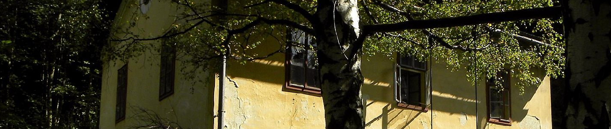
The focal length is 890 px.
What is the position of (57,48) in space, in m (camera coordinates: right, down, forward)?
(-8.68, -0.57, 31.67)

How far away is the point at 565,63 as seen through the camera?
5.99m

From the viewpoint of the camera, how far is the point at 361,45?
8751mm

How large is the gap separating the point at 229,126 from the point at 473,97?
6283 millimetres

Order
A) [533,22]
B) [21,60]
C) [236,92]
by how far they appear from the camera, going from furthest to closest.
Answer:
[21,60]
[533,22]
[236,92]

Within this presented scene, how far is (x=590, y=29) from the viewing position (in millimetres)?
5822

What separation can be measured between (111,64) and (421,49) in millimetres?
9698

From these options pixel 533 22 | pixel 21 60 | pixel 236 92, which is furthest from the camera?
pixel 21 60

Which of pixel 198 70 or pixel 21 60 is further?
pixel 21 60

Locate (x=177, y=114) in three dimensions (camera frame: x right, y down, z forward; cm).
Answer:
(-211, 81, 1475)

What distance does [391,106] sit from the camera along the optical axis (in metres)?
16.0

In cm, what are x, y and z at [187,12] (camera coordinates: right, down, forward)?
(-175, -77, 1334)

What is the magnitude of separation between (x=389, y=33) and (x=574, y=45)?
23.2 feet

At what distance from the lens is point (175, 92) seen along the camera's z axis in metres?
15.0

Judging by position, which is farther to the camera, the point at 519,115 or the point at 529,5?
the point at 519,115

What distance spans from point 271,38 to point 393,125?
309 cm

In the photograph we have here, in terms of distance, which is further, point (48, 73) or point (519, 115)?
point (48, 73)

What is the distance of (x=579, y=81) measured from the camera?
226 inches

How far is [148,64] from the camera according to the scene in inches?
681

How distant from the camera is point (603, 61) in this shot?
573 cm

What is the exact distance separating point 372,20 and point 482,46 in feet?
8.36

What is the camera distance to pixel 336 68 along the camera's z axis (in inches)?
343

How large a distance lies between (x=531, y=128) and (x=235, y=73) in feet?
27.0
